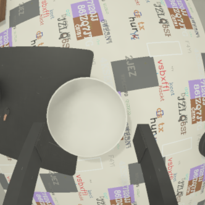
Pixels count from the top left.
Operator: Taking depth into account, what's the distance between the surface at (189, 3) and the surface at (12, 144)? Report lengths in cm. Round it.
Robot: 71 cm
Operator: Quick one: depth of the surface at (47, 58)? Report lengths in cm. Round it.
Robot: 33 cm
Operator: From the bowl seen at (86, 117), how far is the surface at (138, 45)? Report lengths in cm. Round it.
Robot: 22 cm
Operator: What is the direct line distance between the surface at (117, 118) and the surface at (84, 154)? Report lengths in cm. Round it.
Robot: 11 cm
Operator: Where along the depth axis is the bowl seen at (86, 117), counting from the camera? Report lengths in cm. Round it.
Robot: 34 cm
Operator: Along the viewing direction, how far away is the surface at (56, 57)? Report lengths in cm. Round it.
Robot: 33 cm
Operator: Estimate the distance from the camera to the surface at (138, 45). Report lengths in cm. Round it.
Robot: 33 cm
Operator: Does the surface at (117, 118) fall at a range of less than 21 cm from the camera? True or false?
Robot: false
